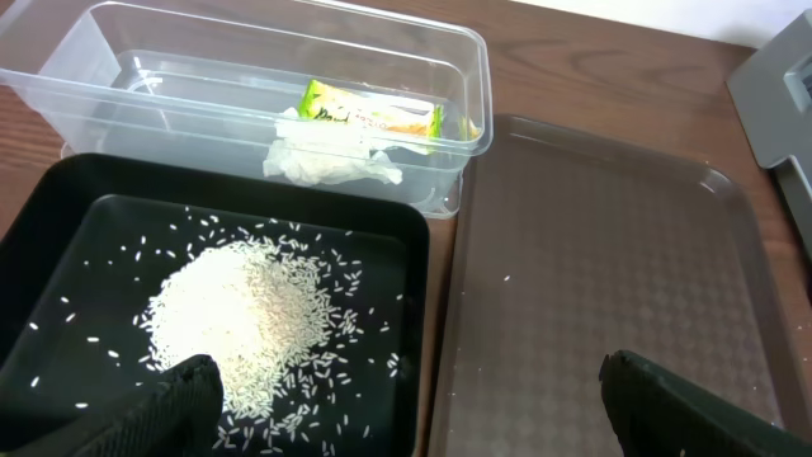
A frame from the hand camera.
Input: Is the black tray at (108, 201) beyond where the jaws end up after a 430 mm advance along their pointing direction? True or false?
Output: false
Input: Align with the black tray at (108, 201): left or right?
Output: left
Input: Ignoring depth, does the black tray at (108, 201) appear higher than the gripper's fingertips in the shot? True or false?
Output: true
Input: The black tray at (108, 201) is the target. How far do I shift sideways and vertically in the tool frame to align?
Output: left: 235 mm; down: 48 mm
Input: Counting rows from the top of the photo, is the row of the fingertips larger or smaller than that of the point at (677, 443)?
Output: smaller
